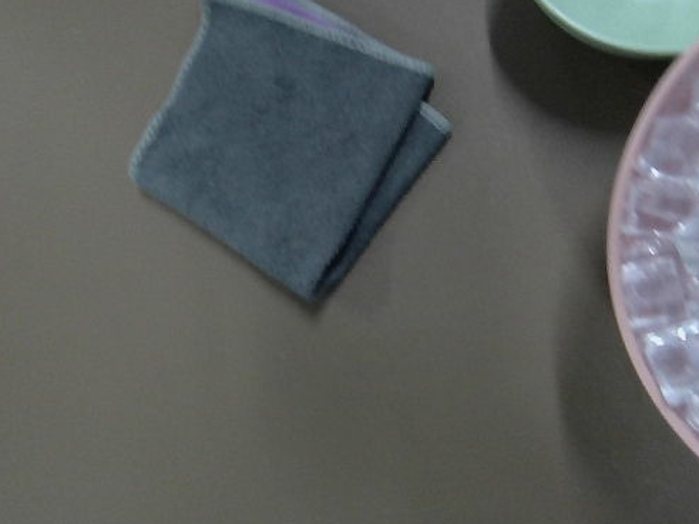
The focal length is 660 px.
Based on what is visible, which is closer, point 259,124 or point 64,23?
point 259,124

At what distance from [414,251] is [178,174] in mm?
132

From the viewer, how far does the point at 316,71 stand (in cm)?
33.4

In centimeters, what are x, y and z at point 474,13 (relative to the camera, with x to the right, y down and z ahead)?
(6.2, -12.2, 32.3)

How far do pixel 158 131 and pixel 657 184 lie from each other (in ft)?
0.816

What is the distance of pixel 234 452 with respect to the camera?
0.347m

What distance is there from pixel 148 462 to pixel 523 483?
0.197 m

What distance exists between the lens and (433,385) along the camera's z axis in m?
0.324

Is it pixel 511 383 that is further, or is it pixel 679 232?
pixel 511 383

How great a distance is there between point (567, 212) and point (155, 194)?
0.213 metres

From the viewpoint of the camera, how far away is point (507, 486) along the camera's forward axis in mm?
315

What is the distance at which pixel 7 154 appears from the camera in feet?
1.245

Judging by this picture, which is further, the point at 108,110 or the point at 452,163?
the point at 108,110

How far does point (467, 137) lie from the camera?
1.059ft

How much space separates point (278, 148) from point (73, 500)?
22.4 centimetres

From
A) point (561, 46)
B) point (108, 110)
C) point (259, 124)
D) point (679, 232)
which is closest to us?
point (679, 232)

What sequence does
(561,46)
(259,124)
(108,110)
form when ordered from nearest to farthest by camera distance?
(561,46), (259,124), (108,110)

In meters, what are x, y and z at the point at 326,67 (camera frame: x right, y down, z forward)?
(-0.011, -0.098, 0.333)

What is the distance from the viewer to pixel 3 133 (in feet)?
1.247

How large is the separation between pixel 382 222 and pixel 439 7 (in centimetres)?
11.1

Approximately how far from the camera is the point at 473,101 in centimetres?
32.2

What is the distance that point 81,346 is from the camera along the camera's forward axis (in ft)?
1.208

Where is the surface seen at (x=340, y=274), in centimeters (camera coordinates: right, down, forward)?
(-0.4, 0.6, 33.3)
